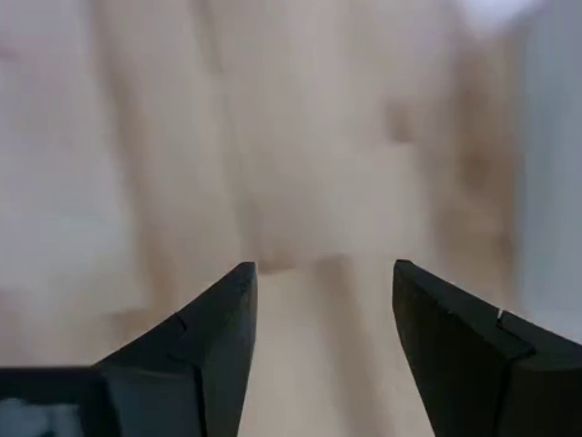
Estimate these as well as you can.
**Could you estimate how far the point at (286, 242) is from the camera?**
17.5 centimeters

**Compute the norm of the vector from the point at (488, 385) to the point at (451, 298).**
2.1 centimeters

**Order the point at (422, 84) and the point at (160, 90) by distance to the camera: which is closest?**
The point at (160, 90)

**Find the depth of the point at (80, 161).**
15.7 centimeters

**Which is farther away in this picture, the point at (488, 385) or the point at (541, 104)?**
The point at (541, 104)

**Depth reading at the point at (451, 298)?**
8.2 centimeters

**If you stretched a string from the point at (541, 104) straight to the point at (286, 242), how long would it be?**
15.7 centimeters

